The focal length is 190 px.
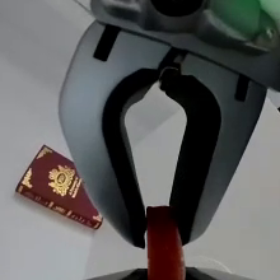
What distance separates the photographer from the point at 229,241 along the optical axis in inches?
8.46

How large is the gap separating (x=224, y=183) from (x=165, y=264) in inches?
2.30

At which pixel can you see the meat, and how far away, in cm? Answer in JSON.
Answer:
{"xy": [164, 269], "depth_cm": 6.4}

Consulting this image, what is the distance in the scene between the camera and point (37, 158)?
1.804 feet

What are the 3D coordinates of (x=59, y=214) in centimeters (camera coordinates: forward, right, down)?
(53.9, -25.1, 22.0)

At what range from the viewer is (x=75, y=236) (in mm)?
528

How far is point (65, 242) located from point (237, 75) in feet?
1.922

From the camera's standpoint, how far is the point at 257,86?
0.317ft

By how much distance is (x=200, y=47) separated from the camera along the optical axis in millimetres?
88

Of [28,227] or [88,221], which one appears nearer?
[28,227]

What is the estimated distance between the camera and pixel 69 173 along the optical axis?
0.593m

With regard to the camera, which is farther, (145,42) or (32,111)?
(32,111)

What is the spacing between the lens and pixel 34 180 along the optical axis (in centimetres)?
50.6

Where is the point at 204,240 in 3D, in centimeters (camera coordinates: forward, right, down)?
(24.8, 9.4, 14.7)

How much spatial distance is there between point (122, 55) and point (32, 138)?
65.5cm

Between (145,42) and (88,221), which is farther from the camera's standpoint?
(88,221)

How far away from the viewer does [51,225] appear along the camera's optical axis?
502 millimetres

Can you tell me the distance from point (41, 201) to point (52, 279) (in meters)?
0.216
